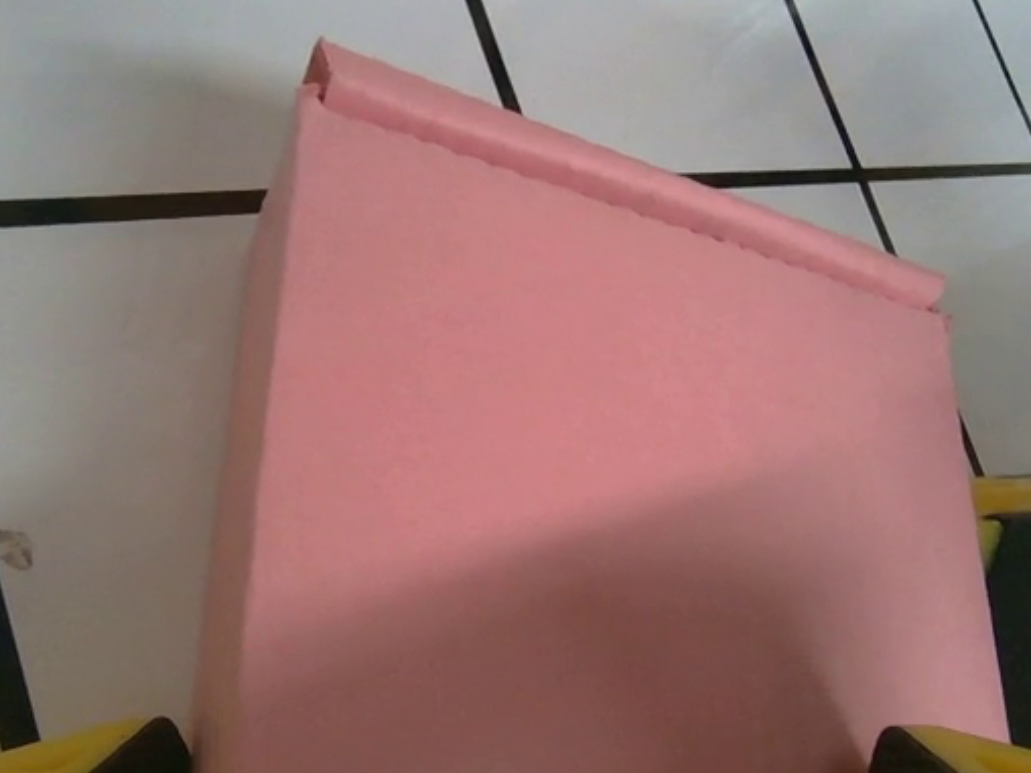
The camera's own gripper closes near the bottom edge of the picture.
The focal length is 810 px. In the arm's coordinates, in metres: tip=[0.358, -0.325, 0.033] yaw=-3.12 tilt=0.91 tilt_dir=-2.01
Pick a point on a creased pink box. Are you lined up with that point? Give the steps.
Creased pink box: pixel (595, 544)
Going straight down, the gripper lands at: (529, 761)
Error right in the image ≈ -0.001 m
Error up in the image ≈ 0.022 m
Image right, in the arm's axes = (cos(yaw), sin(yaw)) = (cos(-3.12), sin(-3.12)) = (-1.000, -0.022)
Image up, in the arm's axes = (-sin(yaw), cos(yaw)) = (0.022, -1.000)
Move = error right × image right + error up × image up = -0.001 × (-1.000, -0.022) + 0.022 × (0.022, -1.000) = (0.001, -0.022) m
Goal = tip + move = (0.358, -0.325) + (0.001, -0.022) = (0.359, -0.347) m
Length of the move = √(0.001² + (-0.022)²) = 0.022 m
Lined up (within 0.02 m)? 0.022 ≥ 0.02, so no
